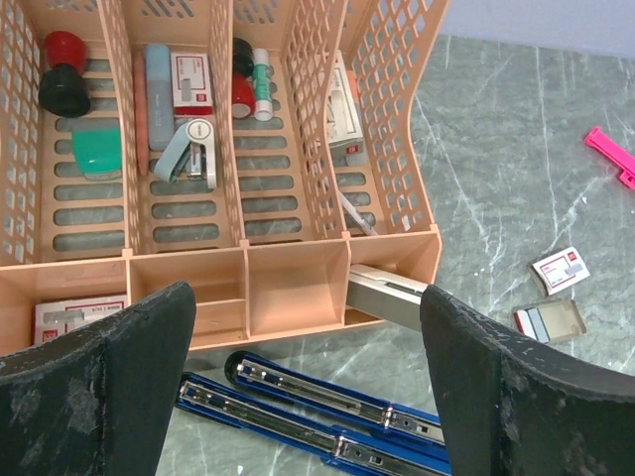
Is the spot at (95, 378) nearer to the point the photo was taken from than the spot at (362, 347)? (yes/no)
Yes
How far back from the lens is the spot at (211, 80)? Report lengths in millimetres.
~445 mm
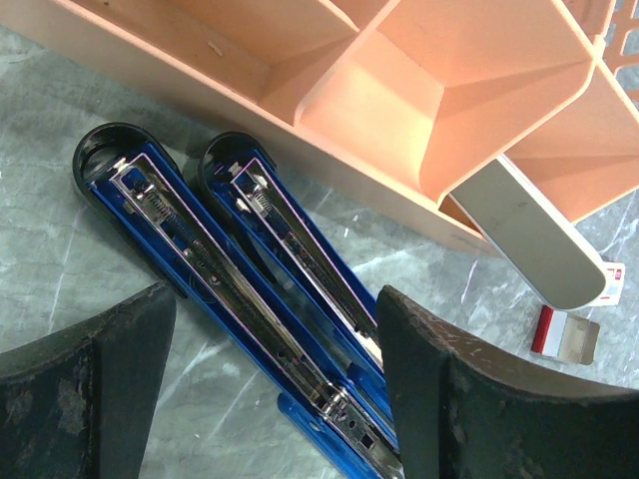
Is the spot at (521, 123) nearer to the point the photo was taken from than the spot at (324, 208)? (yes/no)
Yes
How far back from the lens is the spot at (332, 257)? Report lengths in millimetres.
~177 mm
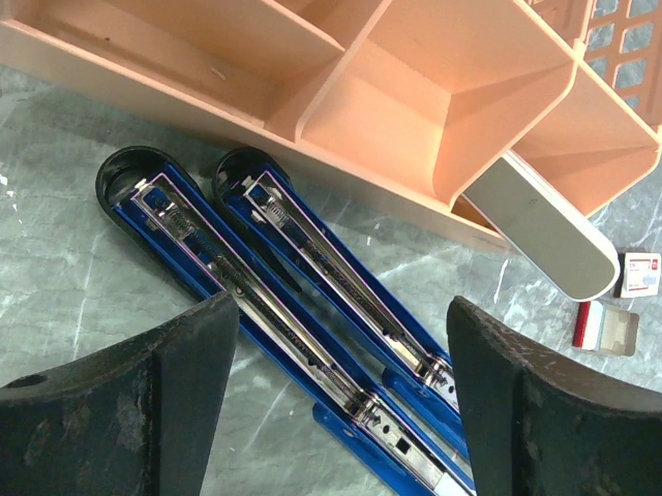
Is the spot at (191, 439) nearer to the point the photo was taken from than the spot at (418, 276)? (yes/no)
Yes
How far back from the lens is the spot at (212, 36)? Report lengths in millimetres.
~154 mm
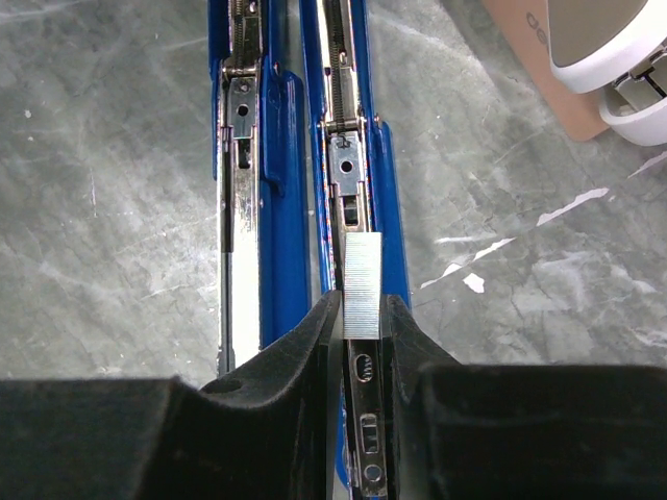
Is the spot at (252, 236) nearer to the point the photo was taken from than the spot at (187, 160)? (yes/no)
Yes
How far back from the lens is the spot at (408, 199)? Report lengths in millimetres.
~182 mm
